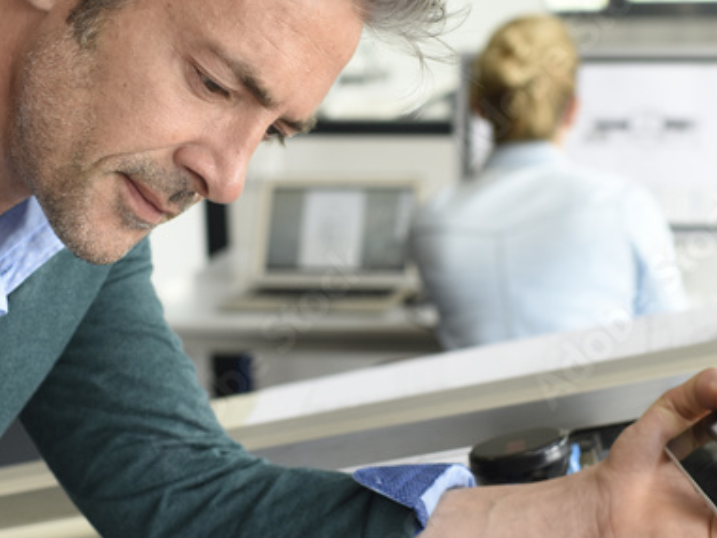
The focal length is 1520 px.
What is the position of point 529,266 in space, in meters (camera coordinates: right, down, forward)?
(0.30, 0.00, 2.62)

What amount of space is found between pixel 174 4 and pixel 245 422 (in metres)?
0.57

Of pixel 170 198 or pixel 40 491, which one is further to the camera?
pixel 40 491

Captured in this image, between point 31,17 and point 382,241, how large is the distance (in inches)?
88.2

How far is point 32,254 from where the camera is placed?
3.55 ft

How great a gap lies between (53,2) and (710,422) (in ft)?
1.69

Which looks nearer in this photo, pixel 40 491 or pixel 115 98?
pixel 115 98

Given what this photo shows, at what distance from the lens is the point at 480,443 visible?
3.98 feet

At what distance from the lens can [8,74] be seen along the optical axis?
3.33 feet

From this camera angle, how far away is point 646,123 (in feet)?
10.8

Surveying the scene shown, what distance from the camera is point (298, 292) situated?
3217 mm

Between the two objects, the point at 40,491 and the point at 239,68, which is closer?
the point at 239,68

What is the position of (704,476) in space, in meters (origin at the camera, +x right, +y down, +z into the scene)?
(0.22, 0.13, 0.95)

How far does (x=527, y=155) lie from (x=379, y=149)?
1.45 metres

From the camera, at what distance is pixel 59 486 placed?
1289 mm

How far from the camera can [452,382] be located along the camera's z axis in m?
1.45

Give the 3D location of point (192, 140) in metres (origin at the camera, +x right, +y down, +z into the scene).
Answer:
(-0.10, -0.08, 0.98)

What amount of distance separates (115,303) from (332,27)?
358mm

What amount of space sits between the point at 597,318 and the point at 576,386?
143 centimetres

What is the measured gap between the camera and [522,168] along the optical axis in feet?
8.94

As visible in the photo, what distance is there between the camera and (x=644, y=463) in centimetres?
102
